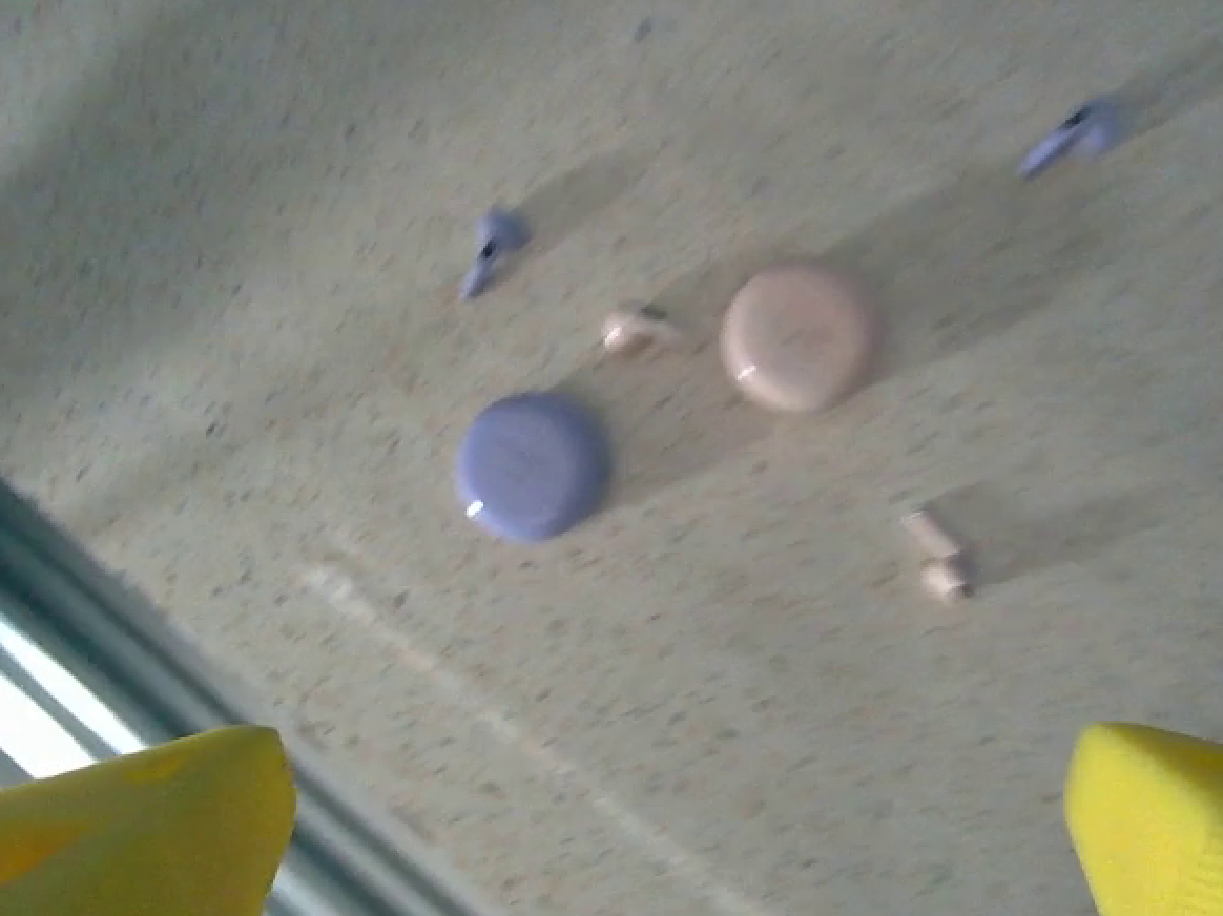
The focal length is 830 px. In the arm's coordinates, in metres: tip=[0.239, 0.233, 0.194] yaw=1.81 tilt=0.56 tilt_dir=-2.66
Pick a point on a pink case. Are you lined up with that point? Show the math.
Pink case: pixel (797, 337)
Going straight down, the gripper lands at: (756, 610)
Error right in the image ≈ 0.016 m
Error up in the image ≈ 0.086 m
Image right, in the arm's axes = (cos(yaw), sin(yaw)) = (cos(1.81), sin(1.81)) = (-0.237, 0.972)
Image up, in the arm's axes = (-sin(yaw), cos(yaw)) = (-0.972, -0.237)
Move = error right * image right + error up * image up = 0.016 * (-0.237, 0.972) + 0.086 * (-0.972, -0.237) = (-0.087, -0.005) m
Target = tip + move = (0.239, 0.233) + (-0.087, -0.005) = (0.152, 0.228) m
Length of the move = sqrt((-0.087)^2 + (-0.005)^2) = 0.087 m
Lined up (within 0.02 m)? 0.087 >= 0.02, so no
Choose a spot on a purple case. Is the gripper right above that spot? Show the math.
Purple case: pixel (532, 465)
Going straight down, the gripper lands at: (756, 610)
Error right in the image ≈ -0.073 m
Error up in the image ≈ 0.049 m
Image right, in the arm's axes = (cos(yaw), sin(yaw)) = (cos(1.81), sin(1.81)) = (-0.237, 0.972)
Image up, in the arm's axes = (-sin(yaw), cos(yaw)) = (-0.972, -0.237)
Move = error right * image right + error up * image up = -0.073 * (-0.237, 0.972) + 0.049 * (-0.972, -0.237) = (-0.030, -0.083) m
Target = tip + move = (0.239, 0.233) + (-0.030, -0.083) = (0.209, 0.150) m
Length of the move = sqrt((-0.030)^2 + (-0.083)^2) = 0.088 m
Lined up (within 0.02 m)? 0.088 >= 0.02, so no
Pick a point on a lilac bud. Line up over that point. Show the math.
Lilac bud: pixel (492, 242)
Going straight down, the gripper lands at: (756, 610)
Error right in the image ≈ -0.087 m
Error up in the image ≈ 0.126 m
Image right, in the arm's axes = (cos(yaw), sin(yaw)) = (cos(1.81), sin(1.81)) = (-0.237, 0.972)
Image up, in the arm's axes = (-sin(yaw), cos(yaw)) = (-0.972, -0.237)
Move = error right * image right + error up * image up = -0.087 * (-0.237, 0.972) + 0.126 * (-0.972, -0.237) = (-0.102, -0.114) m
Target = tip + move = (0.239, 0.233) + (-0.102, -0.114) = (0.137, 0.119) m
Length of the move = sqrt((-0.102)^2 + (-0.114)^2) = 0.153 m
Already lined up (within 0.02 m)? 0.153 >= 0.02, so no
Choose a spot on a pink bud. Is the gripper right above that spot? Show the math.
Pink bud: pixel (639, 330)
Going straight down, the gripper lands at: (756, 610)
Error right in the image ≈ -0.036 m
Error up in the image ≈ 0.093 m
Image right, in the arm's axes = (cos(yaw), sin(yaw)) = (cos(1.81), sin(1.81)) = (-0.237, 0.972)
Image up, in the arm's axes = (-sin(yaw), cos(yaw)) = (-0.972, -0.237)
Move = error right * image right + error up * image up = -0.036 * (-0.237, 0.972) + 0.093 * (-0.972, -0.237) = (-0.082, -0.057) m
Target = tip + move = (0.239, 0.233) + (-0.082, -0.057) = (0.157, 0.176) m
Length of the move = sqrt((-0.082)^2 + (-0.057)^2) = 0.100 m
Lined up (within 0.02 m)? 0.100 >= 0.02, so no
